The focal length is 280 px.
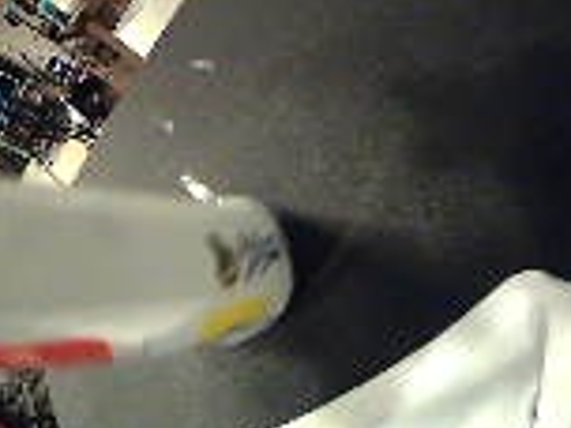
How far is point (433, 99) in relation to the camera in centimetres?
12.1

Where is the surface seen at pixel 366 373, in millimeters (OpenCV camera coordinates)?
(34, 64, 109)

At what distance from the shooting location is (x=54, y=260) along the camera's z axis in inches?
1.95

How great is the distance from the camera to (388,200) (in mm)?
124

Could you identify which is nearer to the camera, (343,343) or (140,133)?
(343,343)

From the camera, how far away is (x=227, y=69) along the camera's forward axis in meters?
0.200

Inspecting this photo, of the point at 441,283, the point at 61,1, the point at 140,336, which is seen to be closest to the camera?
the point at 140,336

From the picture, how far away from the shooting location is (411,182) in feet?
0.396

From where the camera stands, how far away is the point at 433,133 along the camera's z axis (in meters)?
0.118

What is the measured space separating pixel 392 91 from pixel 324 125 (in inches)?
1.53

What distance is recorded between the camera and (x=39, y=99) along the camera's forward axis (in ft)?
9.220

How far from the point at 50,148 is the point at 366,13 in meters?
4.304

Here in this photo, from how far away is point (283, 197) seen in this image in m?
0.150

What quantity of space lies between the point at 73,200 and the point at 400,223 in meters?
0.118

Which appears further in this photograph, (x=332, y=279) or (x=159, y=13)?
(x=159, y=13)

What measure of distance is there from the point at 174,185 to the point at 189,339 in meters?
0.134

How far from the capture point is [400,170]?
124 mm

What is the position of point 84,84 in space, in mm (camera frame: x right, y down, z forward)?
(-2047, -1267, 2182)

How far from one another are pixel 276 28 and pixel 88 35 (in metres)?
0.895

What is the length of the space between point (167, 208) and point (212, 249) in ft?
0.064

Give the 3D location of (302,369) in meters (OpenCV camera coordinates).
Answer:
(0.010, 0.068, 0.122)

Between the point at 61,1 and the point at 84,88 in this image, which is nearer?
the point at 61,1

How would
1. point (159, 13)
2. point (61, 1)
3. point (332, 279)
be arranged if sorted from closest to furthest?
point (332, 279) → point (159, 13) → point (61, 1)
